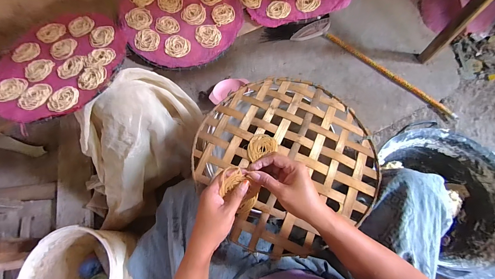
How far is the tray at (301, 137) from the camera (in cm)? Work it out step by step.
Edge pixels: (190, 166), (378, 166)
Actual size: about 42.1 cm
Size in the image = 378 - 190 = 188 px
Focal length: about 230 px
Depth = focal length * actual size / size in the image = 230 * 42.1 / 188 = 51.5 cm
